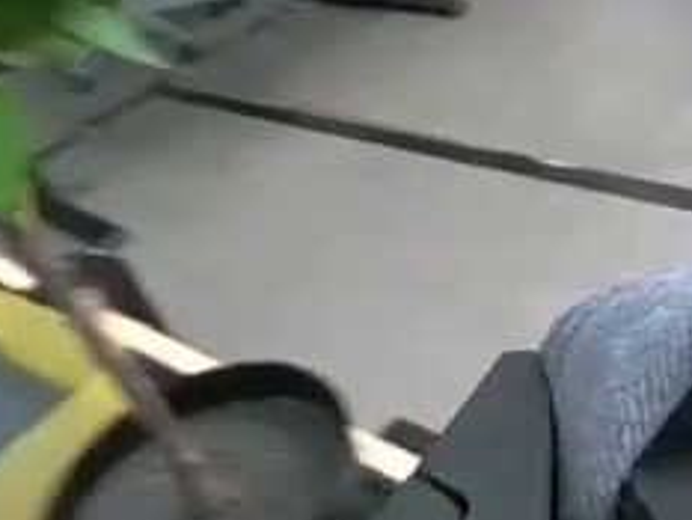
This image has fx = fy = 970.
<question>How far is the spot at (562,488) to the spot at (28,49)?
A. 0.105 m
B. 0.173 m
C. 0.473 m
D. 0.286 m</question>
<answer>B. 0.173 m</answer>
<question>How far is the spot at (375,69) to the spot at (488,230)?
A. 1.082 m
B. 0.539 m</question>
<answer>A. 1.082 m</answer>
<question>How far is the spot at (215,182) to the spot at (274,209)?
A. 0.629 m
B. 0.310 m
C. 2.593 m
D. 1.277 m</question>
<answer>B. 0.310 m</answer>
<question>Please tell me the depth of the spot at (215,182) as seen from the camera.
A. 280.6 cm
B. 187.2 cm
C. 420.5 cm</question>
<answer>A. 280.6 cm</answer>
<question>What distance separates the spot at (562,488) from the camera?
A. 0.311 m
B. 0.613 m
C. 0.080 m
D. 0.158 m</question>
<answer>C. 0.080 m</answer>
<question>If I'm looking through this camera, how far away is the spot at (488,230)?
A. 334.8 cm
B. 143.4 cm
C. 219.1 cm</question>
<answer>C. 219.1 cm</answer>
